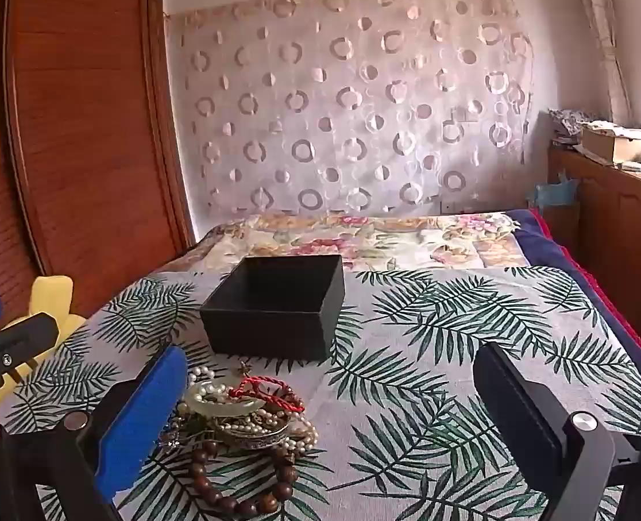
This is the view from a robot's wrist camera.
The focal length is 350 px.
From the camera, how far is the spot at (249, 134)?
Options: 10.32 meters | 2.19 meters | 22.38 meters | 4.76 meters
2.19 meters
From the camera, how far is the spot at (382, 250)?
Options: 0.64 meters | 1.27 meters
1.27 meters
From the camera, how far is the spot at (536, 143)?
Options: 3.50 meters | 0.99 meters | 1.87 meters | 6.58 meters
1.87 meters
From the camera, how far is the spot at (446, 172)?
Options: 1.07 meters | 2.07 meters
2.07 meters
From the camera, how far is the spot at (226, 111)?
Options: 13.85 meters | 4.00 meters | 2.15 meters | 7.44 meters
2.15 meters
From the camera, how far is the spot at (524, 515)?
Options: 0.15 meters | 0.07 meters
0.15 meters
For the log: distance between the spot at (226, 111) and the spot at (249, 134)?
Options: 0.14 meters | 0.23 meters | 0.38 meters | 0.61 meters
0.23 meters
